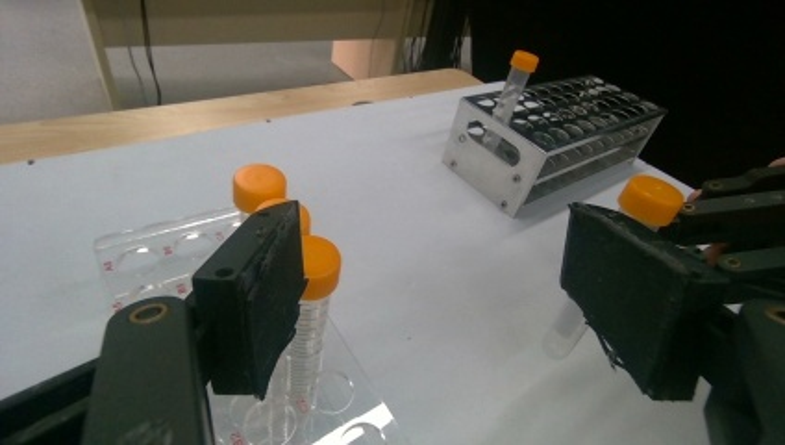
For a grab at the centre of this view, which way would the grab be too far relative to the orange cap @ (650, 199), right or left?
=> left
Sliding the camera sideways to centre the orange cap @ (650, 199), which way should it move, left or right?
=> right
